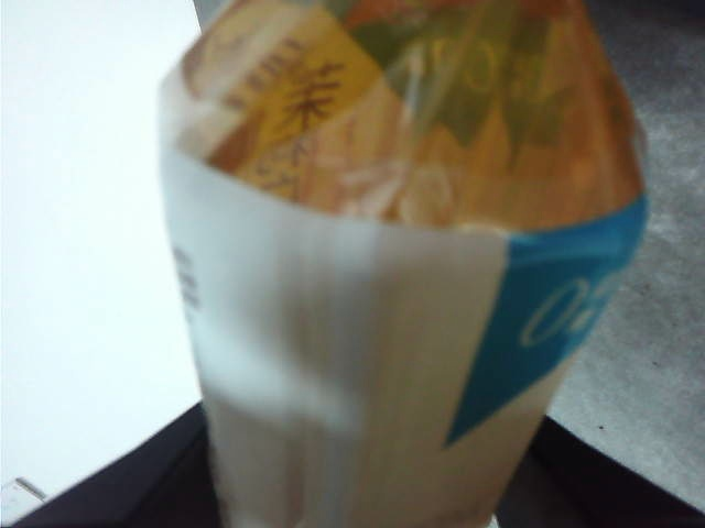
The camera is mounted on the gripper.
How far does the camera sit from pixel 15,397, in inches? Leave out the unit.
26.0
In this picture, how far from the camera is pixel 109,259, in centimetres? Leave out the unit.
64.1
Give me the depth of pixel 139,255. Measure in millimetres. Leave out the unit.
658
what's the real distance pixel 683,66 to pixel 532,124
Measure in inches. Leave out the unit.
2.2
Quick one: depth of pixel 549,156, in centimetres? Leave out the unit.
21.4
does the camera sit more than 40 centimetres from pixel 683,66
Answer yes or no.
no
